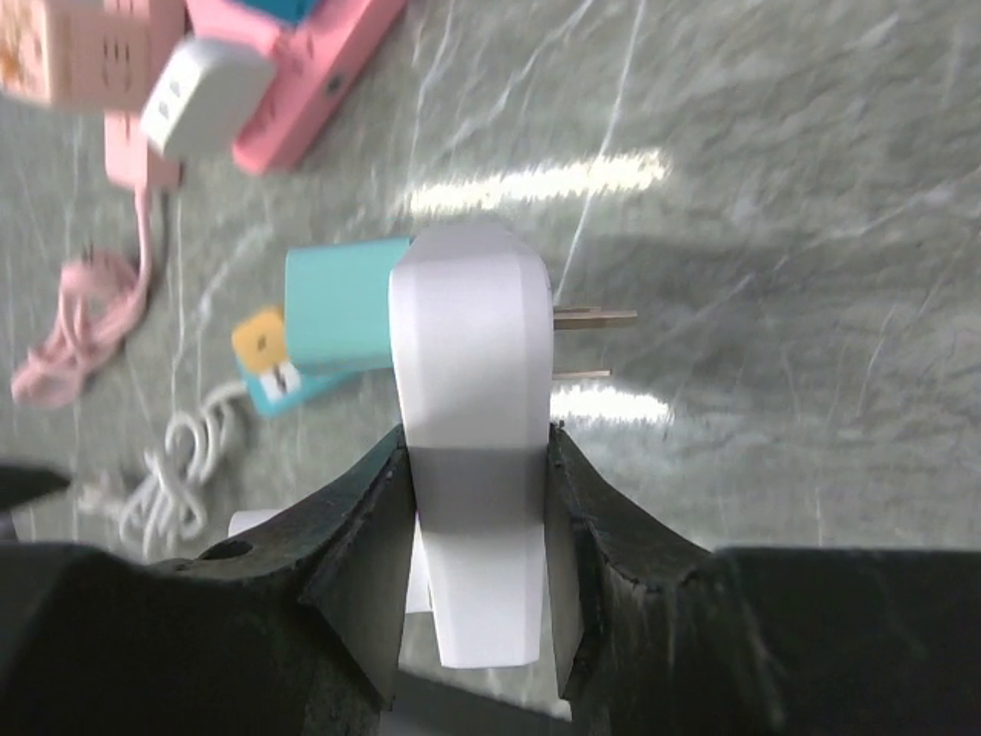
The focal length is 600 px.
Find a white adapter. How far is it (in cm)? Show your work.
Position in the image: (209, 91)
Endpoints: (171, 159), (235, 43)
Size in pixels = √((235 - 171)² + (159 - 43)²) = 132 px
Actual size ≈ 6.6 cm
Distance from the camera = focal length × actual size / size in pixels = 600 × 6.6 / 132 = 30.0 cm
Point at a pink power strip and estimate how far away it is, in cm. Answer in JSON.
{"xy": [322, 54], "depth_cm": 30.7}
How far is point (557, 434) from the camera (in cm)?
13.5
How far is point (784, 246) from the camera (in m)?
0.26
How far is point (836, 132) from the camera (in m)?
0.24
